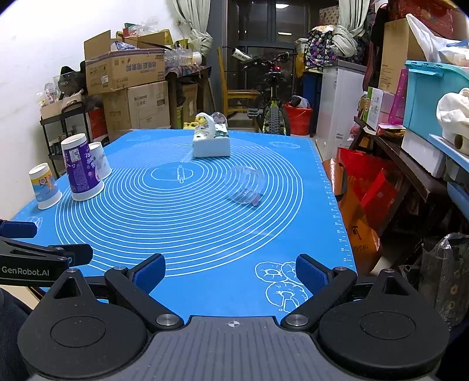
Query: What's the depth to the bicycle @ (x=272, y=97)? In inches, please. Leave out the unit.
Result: 46.8
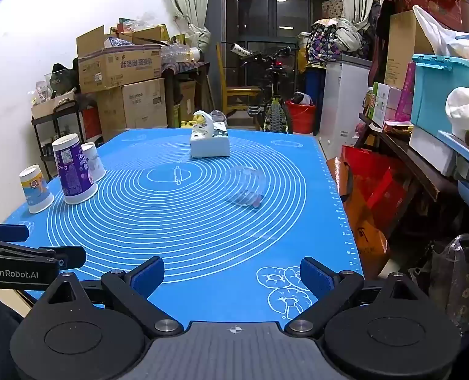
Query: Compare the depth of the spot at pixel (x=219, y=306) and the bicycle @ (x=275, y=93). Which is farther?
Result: bicycle @ (x=275, y=93)
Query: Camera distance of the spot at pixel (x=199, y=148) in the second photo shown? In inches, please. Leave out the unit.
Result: 20.6
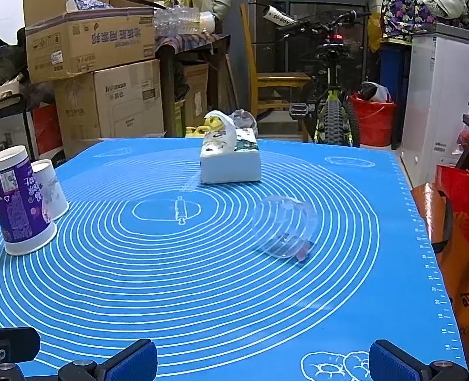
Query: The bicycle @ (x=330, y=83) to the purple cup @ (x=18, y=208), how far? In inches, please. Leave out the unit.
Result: 45.5
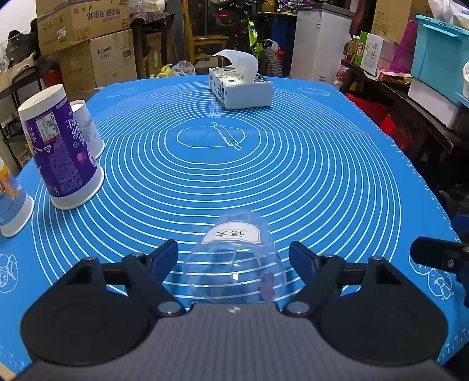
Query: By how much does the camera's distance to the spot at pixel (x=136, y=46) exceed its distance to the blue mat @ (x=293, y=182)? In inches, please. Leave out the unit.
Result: 30.6
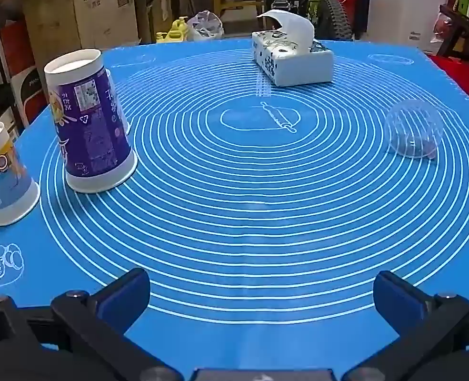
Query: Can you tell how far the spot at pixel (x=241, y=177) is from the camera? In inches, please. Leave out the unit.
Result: 13.4
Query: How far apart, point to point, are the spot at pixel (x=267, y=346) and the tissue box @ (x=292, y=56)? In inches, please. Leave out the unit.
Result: 15.3
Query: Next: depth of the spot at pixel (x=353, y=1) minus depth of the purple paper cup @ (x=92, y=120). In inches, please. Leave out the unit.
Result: 66.7
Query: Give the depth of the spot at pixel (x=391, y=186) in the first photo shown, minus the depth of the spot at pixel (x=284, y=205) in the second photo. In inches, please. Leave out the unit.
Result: 12.5
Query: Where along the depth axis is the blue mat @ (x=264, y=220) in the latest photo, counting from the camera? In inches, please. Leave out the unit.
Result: 11.7
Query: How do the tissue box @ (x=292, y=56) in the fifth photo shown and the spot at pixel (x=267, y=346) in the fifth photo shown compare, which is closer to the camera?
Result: spot at pixel (x=267, y=346) in the fifth photo shown
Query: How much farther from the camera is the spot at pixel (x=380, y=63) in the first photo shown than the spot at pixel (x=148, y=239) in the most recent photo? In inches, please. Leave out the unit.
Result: 21.9
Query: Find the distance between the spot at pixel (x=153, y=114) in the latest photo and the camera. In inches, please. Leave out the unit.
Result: 17.9
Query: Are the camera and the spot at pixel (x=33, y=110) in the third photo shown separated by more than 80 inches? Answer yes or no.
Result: No
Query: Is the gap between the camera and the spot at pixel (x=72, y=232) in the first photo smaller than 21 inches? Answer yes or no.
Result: Yes
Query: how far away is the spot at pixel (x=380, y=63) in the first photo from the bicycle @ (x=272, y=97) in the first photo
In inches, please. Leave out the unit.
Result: 28.3
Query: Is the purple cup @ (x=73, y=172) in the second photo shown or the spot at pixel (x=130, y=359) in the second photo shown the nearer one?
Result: spot at pixel (x=130, y=359) in the second photo shown
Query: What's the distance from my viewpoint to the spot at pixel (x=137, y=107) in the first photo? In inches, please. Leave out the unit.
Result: 43.7
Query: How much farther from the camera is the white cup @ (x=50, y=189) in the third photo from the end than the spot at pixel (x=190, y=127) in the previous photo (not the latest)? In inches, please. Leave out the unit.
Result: 5.9
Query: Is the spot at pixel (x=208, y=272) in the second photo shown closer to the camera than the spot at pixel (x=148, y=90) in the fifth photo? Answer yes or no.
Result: Yes
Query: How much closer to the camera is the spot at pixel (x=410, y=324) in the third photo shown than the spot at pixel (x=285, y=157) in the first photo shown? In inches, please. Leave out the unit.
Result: 11.3
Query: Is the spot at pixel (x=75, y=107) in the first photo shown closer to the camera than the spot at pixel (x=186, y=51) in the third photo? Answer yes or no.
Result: Yes
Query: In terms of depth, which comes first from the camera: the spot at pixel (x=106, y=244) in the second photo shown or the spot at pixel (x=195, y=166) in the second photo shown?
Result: spot at pixel (x=106, y=244) in the second photo shown
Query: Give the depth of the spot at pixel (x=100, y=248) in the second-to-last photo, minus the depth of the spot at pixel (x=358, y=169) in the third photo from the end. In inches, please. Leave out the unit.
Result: -16.8
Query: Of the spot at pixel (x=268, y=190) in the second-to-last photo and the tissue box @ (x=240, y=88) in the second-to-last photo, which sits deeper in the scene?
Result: tissue box @ (x=240, y=88) in the second-to-last photo
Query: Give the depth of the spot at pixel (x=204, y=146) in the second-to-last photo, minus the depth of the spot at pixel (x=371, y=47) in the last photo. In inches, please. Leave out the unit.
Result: -14.1
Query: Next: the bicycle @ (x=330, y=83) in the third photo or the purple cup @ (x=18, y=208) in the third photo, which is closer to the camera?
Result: purple cup
